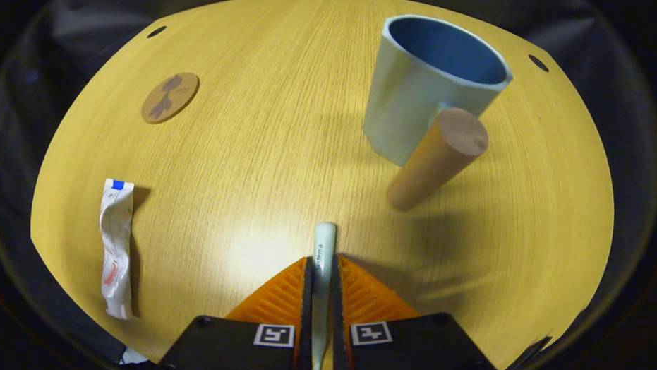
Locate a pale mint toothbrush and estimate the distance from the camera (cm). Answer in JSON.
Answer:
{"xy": [322, 248], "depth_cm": 15.0}

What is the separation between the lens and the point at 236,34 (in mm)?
255

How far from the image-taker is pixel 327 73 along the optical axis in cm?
21.8

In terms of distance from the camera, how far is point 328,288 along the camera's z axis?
0.133 m

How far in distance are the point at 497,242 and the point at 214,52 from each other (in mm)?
425

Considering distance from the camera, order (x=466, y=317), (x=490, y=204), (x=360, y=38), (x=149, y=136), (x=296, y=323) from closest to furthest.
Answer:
(x=296, y=323) < (x=466, y=317) < (x=490, y=204) < (x=149, y=136) < (x=360, y=38)

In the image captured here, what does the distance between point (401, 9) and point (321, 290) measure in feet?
1.639

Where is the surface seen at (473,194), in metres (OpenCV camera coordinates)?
(0.129, 0.012, 0.171)

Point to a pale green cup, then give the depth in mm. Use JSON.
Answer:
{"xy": [408, 111], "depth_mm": 113}

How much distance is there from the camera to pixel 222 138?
0.628ft

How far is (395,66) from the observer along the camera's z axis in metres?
0.094

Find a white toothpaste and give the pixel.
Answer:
(116, 248)

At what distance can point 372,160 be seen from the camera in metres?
0.182

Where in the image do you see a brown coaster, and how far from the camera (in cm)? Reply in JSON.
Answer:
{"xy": [170, 97], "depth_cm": 20.9}

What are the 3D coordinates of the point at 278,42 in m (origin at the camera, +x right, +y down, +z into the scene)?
(-0.067, -0.217, 0.242)

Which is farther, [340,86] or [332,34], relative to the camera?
[332,34]

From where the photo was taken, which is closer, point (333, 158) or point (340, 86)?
point (333, 158)

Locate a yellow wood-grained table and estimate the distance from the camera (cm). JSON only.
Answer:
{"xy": [264, 121], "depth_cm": 19.7}

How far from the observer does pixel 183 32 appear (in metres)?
0.275

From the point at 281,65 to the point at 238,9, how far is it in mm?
288

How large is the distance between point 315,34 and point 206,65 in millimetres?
158

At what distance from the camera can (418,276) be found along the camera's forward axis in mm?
150
